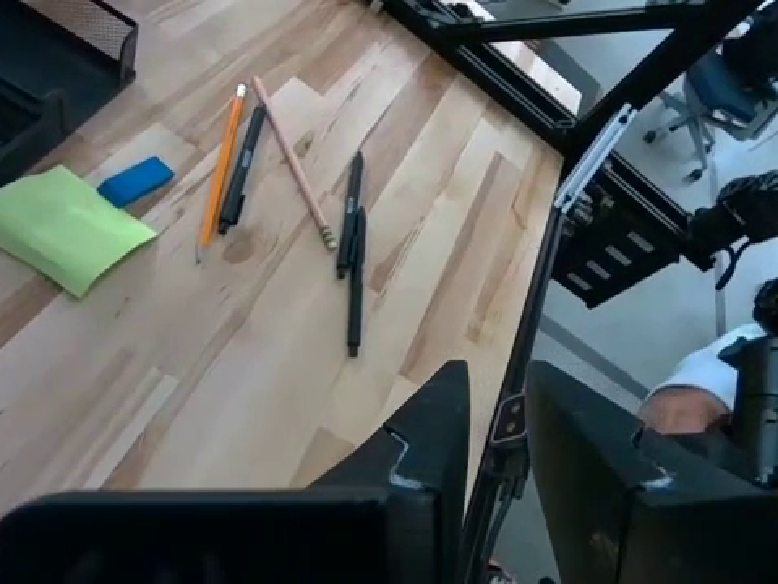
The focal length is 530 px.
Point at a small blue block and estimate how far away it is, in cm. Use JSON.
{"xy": [125, 187], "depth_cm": 36.6}
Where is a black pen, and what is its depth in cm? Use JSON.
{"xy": [234, 195], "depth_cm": 40.8}
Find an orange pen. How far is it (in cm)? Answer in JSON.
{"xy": [240, 90], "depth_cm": 46.7}
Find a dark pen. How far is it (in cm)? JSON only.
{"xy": [360, 219], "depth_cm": 46.7}
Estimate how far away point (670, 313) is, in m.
2.31
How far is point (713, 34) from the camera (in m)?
0.56
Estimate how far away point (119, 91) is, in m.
0.40
